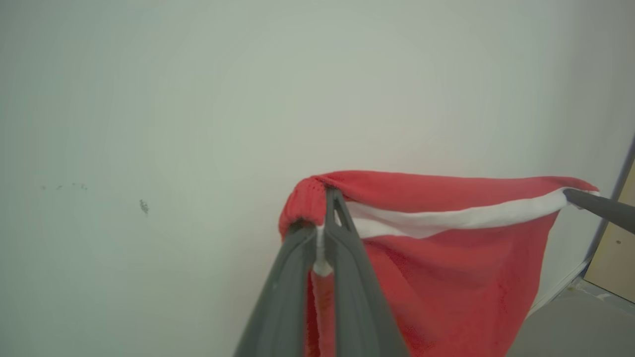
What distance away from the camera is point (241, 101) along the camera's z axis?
0.553 ft

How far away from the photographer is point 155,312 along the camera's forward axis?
0.564ft

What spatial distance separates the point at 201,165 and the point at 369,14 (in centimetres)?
20.7

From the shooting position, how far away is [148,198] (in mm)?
153

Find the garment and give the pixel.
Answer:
(447,267)

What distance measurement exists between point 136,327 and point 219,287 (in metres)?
0.061

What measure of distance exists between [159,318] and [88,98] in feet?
0.505

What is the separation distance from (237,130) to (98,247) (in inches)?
4.55

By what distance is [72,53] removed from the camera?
11.9cm

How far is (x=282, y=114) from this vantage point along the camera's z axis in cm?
18.6

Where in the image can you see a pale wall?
(198, 124)

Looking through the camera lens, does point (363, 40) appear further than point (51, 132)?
Yes

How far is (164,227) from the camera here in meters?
0.162

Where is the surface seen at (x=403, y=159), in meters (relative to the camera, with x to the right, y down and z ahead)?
(0.095, -0.035, 0.270)

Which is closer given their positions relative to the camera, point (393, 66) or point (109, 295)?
point (109, 295)

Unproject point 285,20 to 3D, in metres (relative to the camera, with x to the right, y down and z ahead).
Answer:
(-0.024, -0.122, 0.170)

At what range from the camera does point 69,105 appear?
4.87 inches

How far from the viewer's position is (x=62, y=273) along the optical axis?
0.454 ft

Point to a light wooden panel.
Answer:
(617,258)

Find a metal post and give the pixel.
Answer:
(617, 198)

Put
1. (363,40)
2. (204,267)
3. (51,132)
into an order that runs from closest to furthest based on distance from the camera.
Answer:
(51,132) < (204,267) < (363,40)
